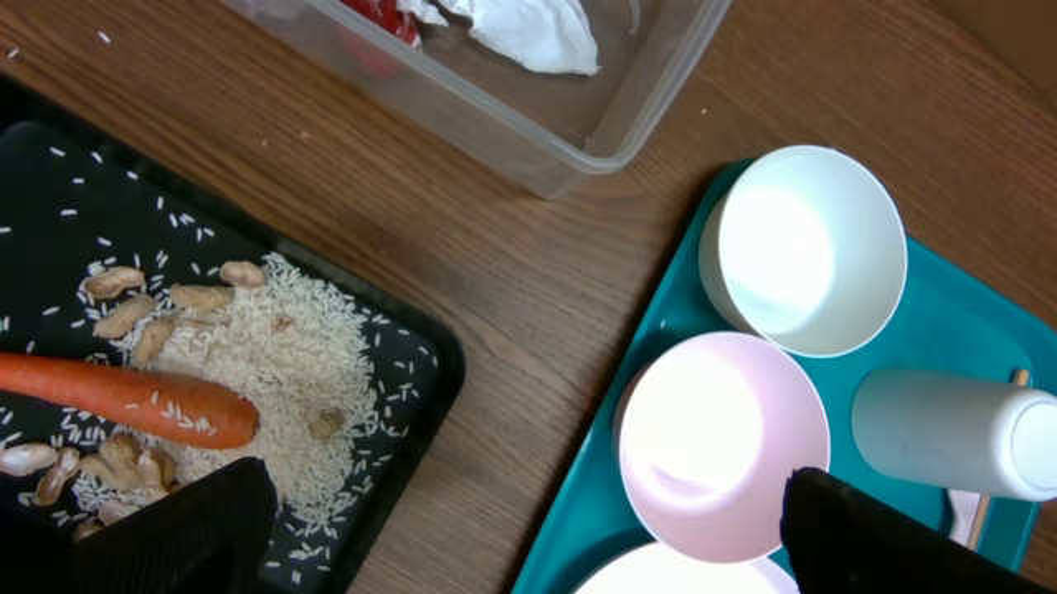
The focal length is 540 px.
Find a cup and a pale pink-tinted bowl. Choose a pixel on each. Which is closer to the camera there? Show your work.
Cup: at (958, 433), depth ≈ 28.5 cm
Pale pink-tinted bowl: at (722, 443), depth ≈ 32.4 cm
Comparison: 28.5 < 32.4
Closer: cup
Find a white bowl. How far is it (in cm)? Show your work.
Pixel: (805, 246)
Edge pixels: (717, 205), (901, 296)
Apparent size = √((901 - 717)² + (296 - 205)²) = 205 px
True size ≈ 12.3 cm
Distance from the camera = focal length · true size / apparent size = 540 · 12.3 / 205 = 32.4 cm
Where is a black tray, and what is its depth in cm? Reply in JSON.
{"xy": [66, 213], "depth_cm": 26.9}
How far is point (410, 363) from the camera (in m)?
0.295
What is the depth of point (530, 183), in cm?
31.0
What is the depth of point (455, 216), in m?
0.311
